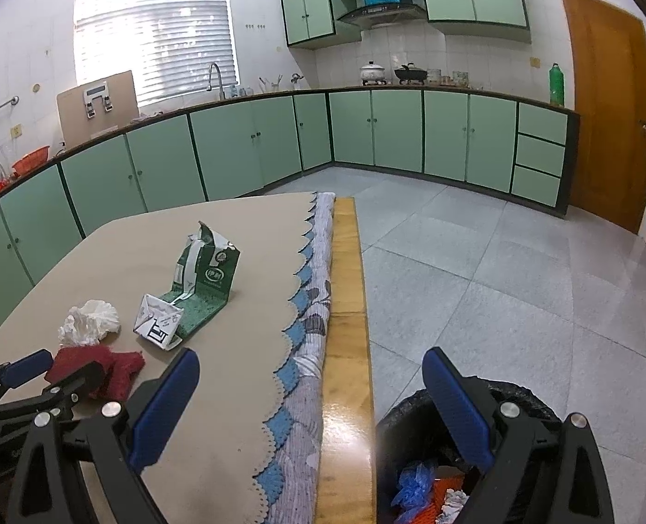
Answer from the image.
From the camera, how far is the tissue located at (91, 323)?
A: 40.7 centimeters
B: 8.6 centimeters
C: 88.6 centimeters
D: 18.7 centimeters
D
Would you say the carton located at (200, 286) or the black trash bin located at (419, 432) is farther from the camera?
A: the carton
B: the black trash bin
B
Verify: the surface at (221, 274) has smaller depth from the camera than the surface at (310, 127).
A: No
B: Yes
B
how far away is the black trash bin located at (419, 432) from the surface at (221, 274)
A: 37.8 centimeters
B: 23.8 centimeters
A
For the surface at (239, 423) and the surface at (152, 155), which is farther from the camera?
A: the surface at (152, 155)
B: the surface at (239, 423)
A
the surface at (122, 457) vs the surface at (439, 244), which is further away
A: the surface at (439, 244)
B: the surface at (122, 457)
A
